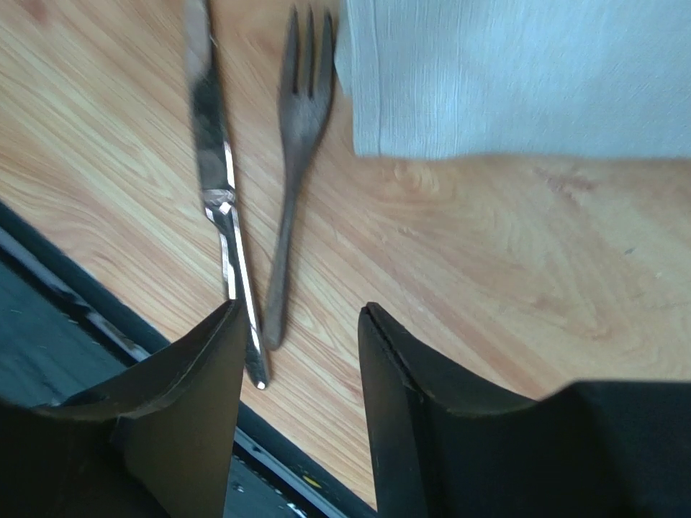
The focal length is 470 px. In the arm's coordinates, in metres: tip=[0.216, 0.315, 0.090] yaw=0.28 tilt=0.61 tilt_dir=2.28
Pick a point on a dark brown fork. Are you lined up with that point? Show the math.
Dark brown fork: pixel (305, 92)
Where the gripper would land, going straight down: (349, 239)
Gap right in the picture ≈ -0.019 m
Gap up in the picture ≈ 0.067 m
Picture right, in the arm's axes = (cos(yaw), sin(yaw)) = (cos(0.28), sin(0.28)) = (0.961, 0.276)
Picture up, in the arm's axes = (-sin(yaw), cos(yaw)) = (-0.276, 0.961)
Move = gap right · picture right + gap up · picture up = -0.019 · (0.961, 0.276) + 0.067 · (-0.276, 0.961) = (-0.037, 0.059) m
Target = tip + move = (0.216, 0.315) + (-0.037, 0.059) = (0.179, 0.374) m
Distance to move = √((-0.037)² + 0.059²) = 0.070 m
Lined up (within 0.02 m)? 0.070 ≥ 0.02, so no
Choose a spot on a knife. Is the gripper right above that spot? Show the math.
Knife: pixel (206, 103)
Where the gripper would land, going straight down: (349, 239)
Gap right in the picture ≈ -0.068 m
Gap up in the picture ≈ 0.063 m
Picture right, in the arm's axes = (cos(yaw), sin(yaw)) = (cos(0.28), sin(0.28)) = (0.961, 0.276)
Picture up, in the arm's axes = (-sin(yaw), cos(yaw)) = (-0.276, 0.961)
Move = gap right · picture right + gap up · picture up = -0.068 · (0.961, 0.276) + 0.063 · (-0.276, 0.961) = (-0.083, 0.042) m
Target = tip + move = (0.216, 0.315) + (-0.083, 0.042) = (0.133, 0.357) m
Distance to move = √((-0.083)² + 0.042²) = 0.093 m
Lined up (within 0.02 m)? 0.093 ≥ 0.02, so no
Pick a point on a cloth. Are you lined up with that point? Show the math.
Cloth: pixel (586, 78)
Where the gripper would land, going straight down: (349, 239)
Gap right in the picture ≈ 0.084 m
Gap up in the picture ≈ 0.071 m
Picture right, in the arm's axes = (cos(yaw), sin(yaw)) = (cos(0.28), sin(0.28)) = (0.961, 0.276)
Picture up, in the arm's axes = (-sin(yaw), cos(yaw)) = (-0.276, 0.961)
Move = gap right · picture right + gap up · picture up = 0.084 · (0.961, 0.276) + 0.071 · (-0.276, 0.961) = (0.061, 0.091) m
Target = tip + move = (0.216, 0.315) + (0.061, 0.091) = (0.277, 0.406) m
Distance to move = √(0.061² + 0.091²) = 0.110 m
Lined up (within 0.02 m)? 0.110 ≥ 0.02, so no
